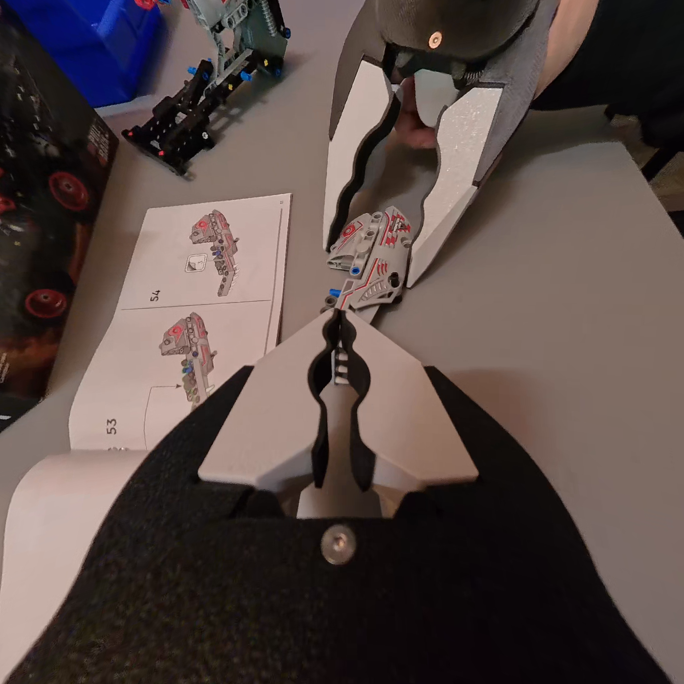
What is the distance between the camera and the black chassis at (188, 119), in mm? About 256 mm.
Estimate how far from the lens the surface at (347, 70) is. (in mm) About 164 mm.
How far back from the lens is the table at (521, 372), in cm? About 16.6 cm.
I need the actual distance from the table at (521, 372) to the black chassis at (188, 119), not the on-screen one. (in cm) About 32.8 cm.
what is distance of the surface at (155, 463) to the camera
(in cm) About 6.6 cm.
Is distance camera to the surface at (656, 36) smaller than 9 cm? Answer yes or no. No.
